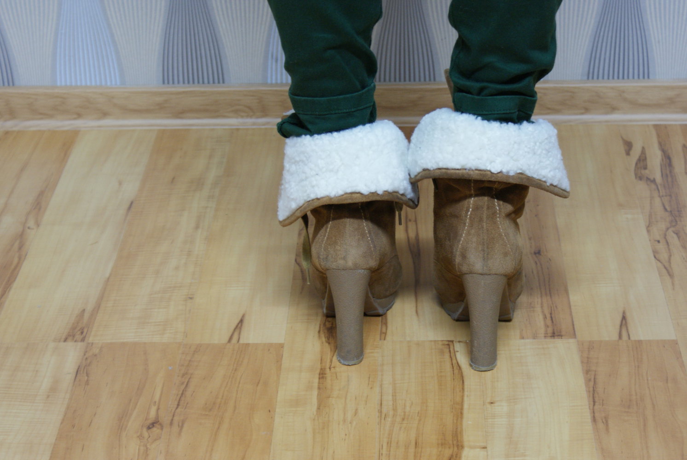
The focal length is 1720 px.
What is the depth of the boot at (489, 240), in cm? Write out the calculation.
Edge pixels: (433, 110), (491, 369)
True size ~ 25.6 cm
Apparent size = sqrt((491 - 433)**2 + (369 - 110)**2) = 265 px
Distance from the camera = focal length * true size / apparent size = 1720 * 25.6 / 265 = 166.2 cm
